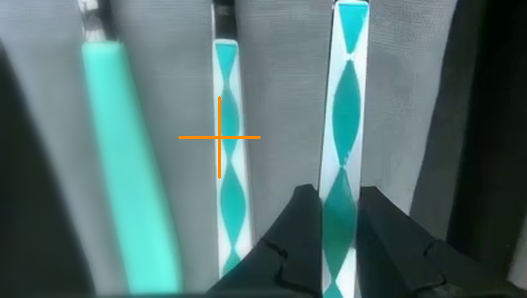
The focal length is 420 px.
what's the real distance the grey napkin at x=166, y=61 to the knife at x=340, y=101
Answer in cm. 5.0
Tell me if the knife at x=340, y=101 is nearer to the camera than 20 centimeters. yes
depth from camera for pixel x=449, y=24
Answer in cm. 10.4
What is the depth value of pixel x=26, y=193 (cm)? 16.6
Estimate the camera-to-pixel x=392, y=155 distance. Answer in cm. 12.6
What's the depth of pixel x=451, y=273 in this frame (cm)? 6.1
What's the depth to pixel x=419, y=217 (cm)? 13.9
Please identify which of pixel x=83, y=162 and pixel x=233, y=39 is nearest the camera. pixel x=233, y=39
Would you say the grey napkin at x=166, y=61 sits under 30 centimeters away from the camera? yes
